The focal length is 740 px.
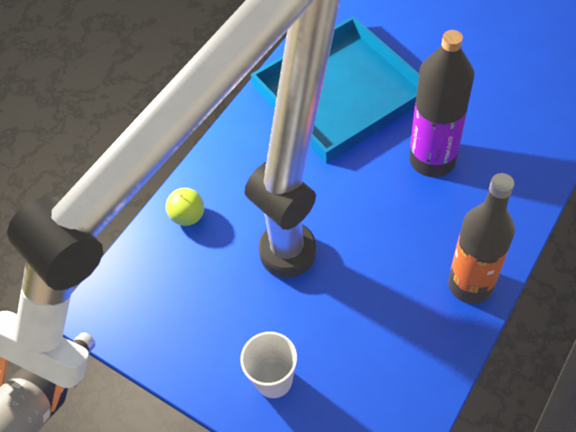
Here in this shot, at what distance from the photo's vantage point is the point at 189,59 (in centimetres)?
275.5

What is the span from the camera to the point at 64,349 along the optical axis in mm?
934

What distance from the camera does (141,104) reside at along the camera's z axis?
2.651 metres

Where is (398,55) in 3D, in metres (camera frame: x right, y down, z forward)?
(0.230, -0.335, 1.541)

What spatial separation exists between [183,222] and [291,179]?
30.8cm

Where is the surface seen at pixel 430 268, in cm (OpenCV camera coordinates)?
(24.4, 9.1, 127.1)

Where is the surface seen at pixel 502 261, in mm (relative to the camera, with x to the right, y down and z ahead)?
(329, 70, 1131)

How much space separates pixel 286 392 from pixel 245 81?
1701 millimetres

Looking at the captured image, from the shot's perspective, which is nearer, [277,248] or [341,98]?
[277,248]

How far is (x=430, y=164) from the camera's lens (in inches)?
52.77

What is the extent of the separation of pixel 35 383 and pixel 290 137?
473 mm

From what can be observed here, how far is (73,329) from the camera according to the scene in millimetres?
1256

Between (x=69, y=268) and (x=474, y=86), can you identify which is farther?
(x=474, y=86)

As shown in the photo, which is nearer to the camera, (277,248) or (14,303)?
(277,248)

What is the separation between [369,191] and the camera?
4.478ft

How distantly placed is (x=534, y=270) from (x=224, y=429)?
53.22 inches

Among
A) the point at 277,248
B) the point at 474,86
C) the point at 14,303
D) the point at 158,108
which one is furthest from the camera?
the point at 14,303

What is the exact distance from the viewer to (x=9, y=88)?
273.8cm

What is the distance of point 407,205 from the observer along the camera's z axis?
1343 mm

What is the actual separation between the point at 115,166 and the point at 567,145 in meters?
0.911

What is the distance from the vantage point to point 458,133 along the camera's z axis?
1.279m

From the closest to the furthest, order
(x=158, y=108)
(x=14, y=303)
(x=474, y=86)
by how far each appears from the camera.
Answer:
(x=158, y=108)
(x=474, y=86)
(x=14, y=303)

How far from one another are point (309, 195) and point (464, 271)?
0.271 metres
